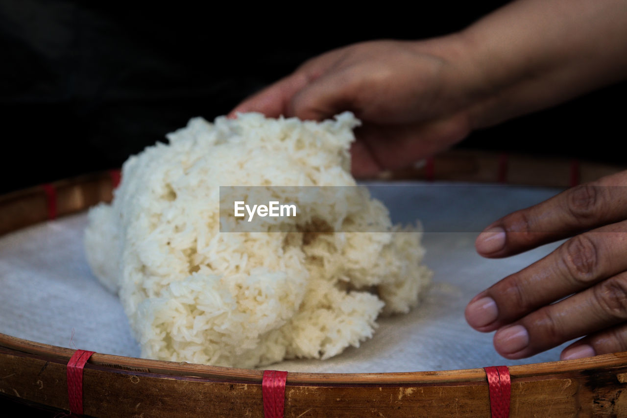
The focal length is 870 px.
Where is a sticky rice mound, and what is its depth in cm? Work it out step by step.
Pixel: (250, 268)
Edges: (87, 230), (431, 273)
Size in the image = sqrt((431 - 87)^2 + (273 - 230)^2) = 347 px
Real size: about 23.4 cm
Depth = focal length * real size / size in the image = 870 * 23.4 / 347 = 58.7 cm
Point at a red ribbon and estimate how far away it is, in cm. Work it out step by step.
Pixel: (76, 380)
Edges: (73, 413), (79, 350)
Size in the image = sqrt((79 - 73)^2 + (413 - 350)^2) = 63 px
Real size: about 3.6 cm
Depth = focal length * real size / size in the image = 870 * 3.6 / 63 = 49.7 cm
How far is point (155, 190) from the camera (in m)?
0.597
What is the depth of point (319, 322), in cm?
58.2
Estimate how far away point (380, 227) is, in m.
0.619
